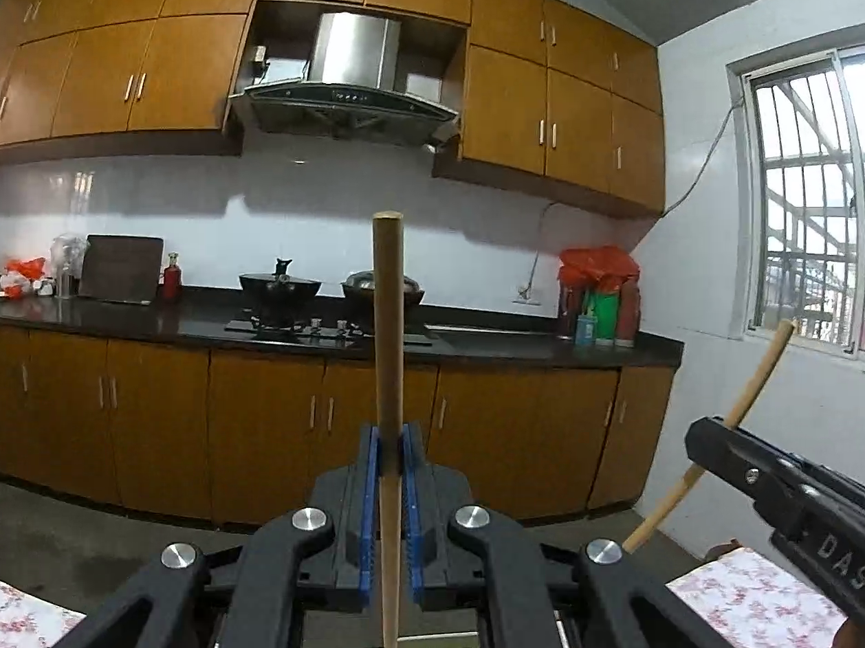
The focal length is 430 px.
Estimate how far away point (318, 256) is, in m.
1.88
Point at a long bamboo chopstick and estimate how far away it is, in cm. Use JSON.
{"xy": [389, 277], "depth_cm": 9.1}
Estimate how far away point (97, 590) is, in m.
0.91
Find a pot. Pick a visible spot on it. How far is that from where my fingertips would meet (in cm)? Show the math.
Where the fingertips would meet: at (388, 439), depth ≈ 13.1 cm
Pot: at (282, 296), depth ≈ 147.4 cm
Ahead = object depth - fingertip depth = 147.4 - 13.1 = 134.3 cm
Right of the fingertips ≈ -38.1 cm
Down from the fingertips ≈ -15.0 cm
Straight-line distance = sqrt(ahead^2 + right^2 + down^2) = sqrt(134.3^2 + (-38.1)^2 + (-15.0)^2) = 140.4 cm
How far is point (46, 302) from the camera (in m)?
1.43
